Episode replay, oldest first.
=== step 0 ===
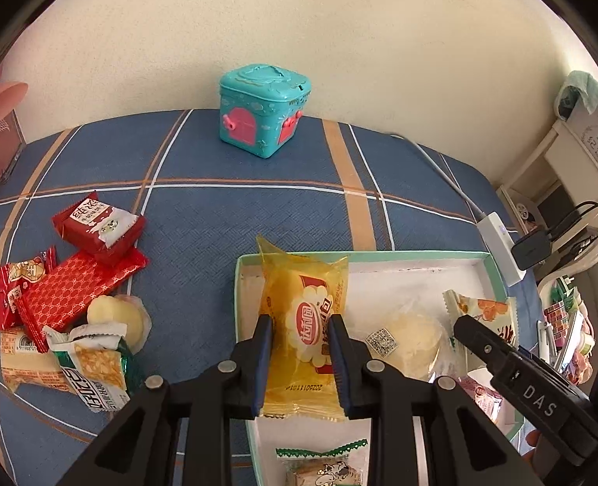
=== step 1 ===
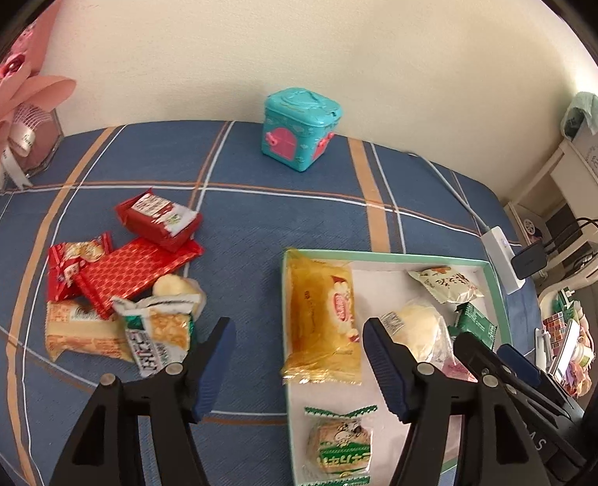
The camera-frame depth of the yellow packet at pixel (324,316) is 16 cm.
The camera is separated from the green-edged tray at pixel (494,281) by 25 cm.
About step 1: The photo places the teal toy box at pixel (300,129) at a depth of 25 cm.
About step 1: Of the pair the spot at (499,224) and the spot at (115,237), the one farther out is the spot at (499,224).
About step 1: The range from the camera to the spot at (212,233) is 23 cm.
